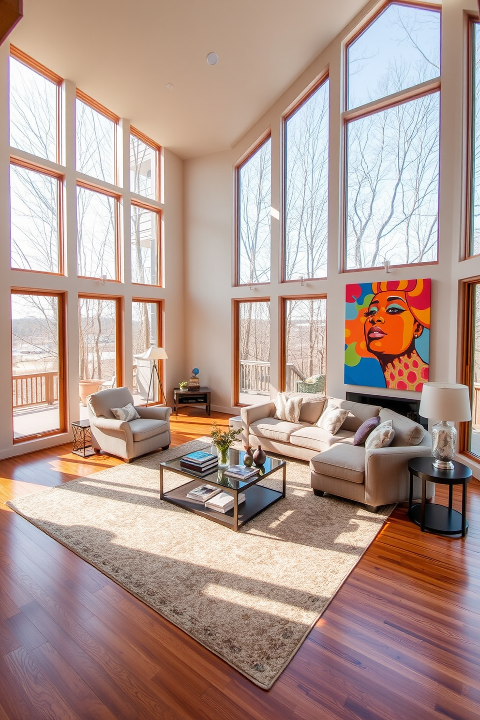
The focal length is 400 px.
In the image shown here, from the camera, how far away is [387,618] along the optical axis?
2500 millimetres

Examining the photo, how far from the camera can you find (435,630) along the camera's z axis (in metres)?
2.40

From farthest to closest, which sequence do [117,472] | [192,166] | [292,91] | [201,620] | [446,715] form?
[192,166] > [292,91] > [117,472] > [201,620] > [446,715]

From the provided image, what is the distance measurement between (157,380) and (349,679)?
640 centimetres

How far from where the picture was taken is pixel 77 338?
627cm

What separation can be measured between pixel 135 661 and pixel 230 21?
6.83m

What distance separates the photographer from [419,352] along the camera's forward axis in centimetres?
538

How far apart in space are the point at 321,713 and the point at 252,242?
673 centimetres

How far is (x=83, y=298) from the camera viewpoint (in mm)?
6543

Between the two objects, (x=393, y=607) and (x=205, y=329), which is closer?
(x=393, y=607)

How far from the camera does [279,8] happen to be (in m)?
5.15

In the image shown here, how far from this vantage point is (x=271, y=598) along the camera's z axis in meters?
2.66

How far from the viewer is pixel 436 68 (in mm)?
5145

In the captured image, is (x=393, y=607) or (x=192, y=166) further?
(x=192, y=166)

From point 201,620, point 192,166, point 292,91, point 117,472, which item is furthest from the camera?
point 192,166

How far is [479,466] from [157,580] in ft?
12.4

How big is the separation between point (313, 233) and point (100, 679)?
6051 millimetres

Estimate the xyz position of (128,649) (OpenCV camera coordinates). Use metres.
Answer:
(-0.63, 1.64, 2.25)

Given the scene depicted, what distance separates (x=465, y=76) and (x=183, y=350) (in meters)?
6.32

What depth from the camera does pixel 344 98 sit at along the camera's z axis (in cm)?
601

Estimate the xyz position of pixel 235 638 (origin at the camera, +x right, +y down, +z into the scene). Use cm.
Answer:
(-3, 163, 231)

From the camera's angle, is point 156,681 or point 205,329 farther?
point 205,329

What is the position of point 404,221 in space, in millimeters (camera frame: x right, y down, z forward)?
(2284, -1915, 5496)
